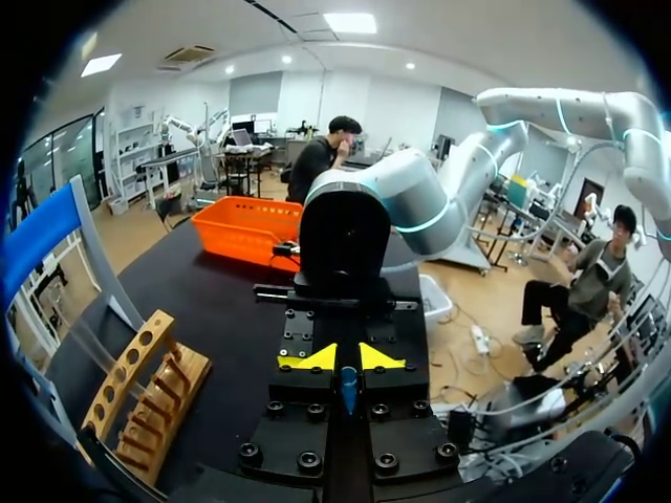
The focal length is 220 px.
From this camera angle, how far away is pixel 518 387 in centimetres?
60.7

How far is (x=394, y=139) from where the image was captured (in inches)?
171.50

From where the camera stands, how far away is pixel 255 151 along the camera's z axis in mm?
1918

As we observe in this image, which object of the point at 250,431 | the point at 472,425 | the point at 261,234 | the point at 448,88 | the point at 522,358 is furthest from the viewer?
the point at 448,88

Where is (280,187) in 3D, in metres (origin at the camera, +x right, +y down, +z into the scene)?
(-1.078, -1.234, 3.385)

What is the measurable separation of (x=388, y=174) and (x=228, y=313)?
12.71 inches

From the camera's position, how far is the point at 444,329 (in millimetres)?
1341

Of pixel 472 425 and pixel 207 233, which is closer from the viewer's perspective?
pixel 207 233

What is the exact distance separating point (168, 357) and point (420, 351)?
347 mm

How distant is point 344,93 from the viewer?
12.785ft

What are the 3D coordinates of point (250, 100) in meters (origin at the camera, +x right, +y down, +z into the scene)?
(-2.500, -4.217, 4.230)

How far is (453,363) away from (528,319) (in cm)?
69.8

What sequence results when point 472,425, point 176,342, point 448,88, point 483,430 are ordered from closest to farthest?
point 176,342
point 483,430
point 472,425
point 448,88

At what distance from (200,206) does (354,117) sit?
3.755m

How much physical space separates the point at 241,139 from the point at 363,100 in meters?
3.272

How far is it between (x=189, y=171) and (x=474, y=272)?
19.175 feet

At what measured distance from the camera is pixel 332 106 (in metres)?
4.113

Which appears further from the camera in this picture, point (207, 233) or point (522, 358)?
point (522, 358)

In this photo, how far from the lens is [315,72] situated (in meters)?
3.688

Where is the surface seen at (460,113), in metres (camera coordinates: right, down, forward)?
(2.575, -3.361, 3.704)

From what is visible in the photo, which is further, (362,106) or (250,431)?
(362,106)

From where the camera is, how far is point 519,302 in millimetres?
1662

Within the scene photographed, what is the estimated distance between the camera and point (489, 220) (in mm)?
3570
